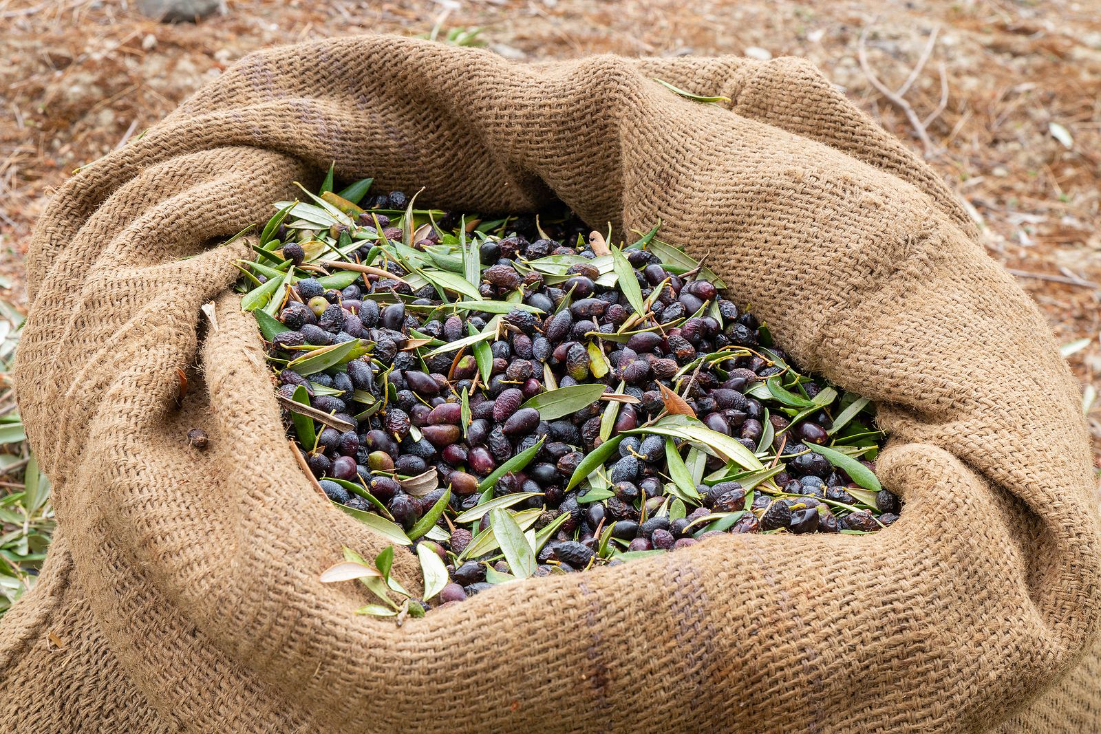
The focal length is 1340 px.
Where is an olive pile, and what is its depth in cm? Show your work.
Position in the image: (543, 393)
Endpoints: (243, 305), (895, 499)
Apparent size = sqrt((895 - 243)^2 + (499 - 305)^2) = 680 px
True size: about 38.2 cm
Distance = focal length * true size / apparent size = 1340 * 38.2 / 680 = 75.3 cm
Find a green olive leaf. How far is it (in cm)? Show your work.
Position in the image: (565, 401)
Endpoints: (522, 407), (603, 391)
Apparent size = sqrt((603 - 522)^2 + (407 - 391)^2) = 83 px
True size: about 4.6 cm
Distance = focal length * true size / apparent size = 1340 * 4.6 / 83 = 74.3 cm
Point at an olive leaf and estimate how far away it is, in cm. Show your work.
Position in the image: (706, 440)
Endpoints: (625, 431), (763, 464)
Apparent size = sqrt((763 - 625)^2 + (464 - 431)^2) = 142 px
True size: about 7.8 cm
Distance = focal length * true size / apparent size = 1340 * 7.8 / 142 = 73.6 cm
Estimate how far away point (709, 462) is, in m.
0.75
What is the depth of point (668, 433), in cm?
73.6
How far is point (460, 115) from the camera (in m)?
0.89
